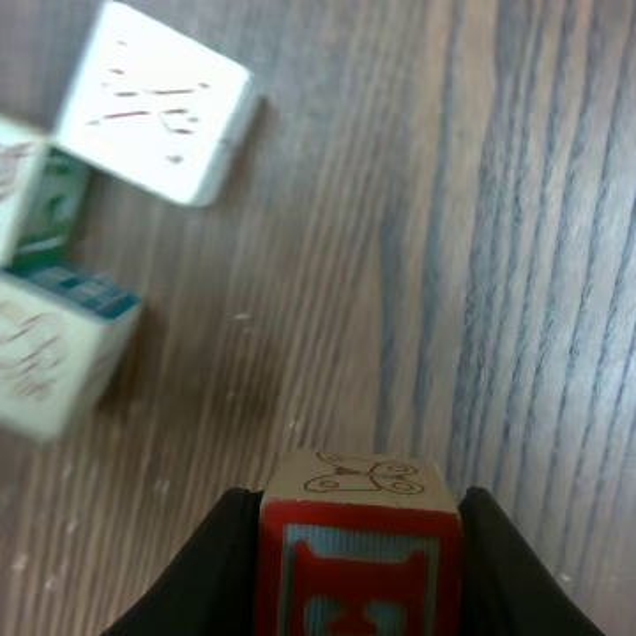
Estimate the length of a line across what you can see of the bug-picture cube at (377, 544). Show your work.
Physical size ≈ 2.8 cm
Endpoints: (258, 544), (460, 544)
Size in pixels = 460 - 258 = 202 px
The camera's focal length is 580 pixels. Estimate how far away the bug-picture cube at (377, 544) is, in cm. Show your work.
Depth = focal length · physical size / size in pixels = 580 · 2.8 / 202 = 8.0 cm
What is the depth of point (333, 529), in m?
0.079
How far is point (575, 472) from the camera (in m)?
0.168
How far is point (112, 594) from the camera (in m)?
0.169
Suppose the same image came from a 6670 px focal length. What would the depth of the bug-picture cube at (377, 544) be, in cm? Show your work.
Depth = focal length · physical size / size in pixels = 6670 · 2.8 / 202 = 92.5 cm
